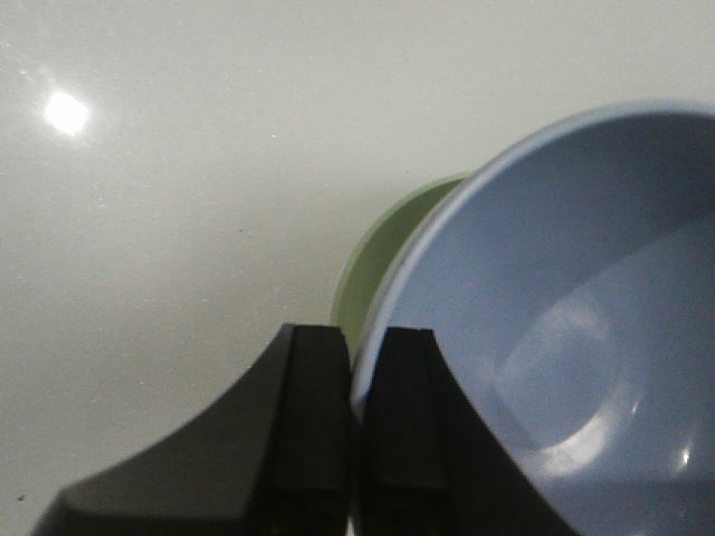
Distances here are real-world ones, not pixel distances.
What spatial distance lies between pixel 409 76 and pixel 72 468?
247mm

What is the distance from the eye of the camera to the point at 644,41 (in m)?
0.292

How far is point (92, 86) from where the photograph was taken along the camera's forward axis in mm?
272

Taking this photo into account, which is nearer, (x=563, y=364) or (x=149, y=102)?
(x=563, y=364)

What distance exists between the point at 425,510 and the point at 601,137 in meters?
0.094

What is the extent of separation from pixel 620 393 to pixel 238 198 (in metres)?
0.186

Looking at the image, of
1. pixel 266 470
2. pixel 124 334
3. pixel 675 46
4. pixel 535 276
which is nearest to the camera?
pixel 266 470

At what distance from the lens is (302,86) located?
27.8 cm

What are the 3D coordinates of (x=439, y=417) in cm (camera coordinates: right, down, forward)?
(1.3, 2.7, 8.6)

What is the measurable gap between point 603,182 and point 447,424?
0.086 m

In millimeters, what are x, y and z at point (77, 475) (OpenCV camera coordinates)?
(-128, 106, 251)

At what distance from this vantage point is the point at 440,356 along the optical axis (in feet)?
0.341

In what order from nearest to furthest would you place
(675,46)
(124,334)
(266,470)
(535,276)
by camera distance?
(266,470)
(535,276)
(124,334)
(675,46)

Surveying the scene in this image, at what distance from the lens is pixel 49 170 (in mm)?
266

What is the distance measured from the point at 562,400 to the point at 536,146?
0.261ft

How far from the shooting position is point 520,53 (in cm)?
28.7

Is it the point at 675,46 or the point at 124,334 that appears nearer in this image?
the point at 124,334

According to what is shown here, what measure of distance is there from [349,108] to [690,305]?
178mm

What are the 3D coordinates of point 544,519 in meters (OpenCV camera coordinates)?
(0.023, 0.034, 0.068)

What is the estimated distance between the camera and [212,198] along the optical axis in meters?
0.269

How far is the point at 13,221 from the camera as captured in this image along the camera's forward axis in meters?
0.262

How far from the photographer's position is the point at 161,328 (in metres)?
0.261

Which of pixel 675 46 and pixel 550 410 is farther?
pixel 675 46
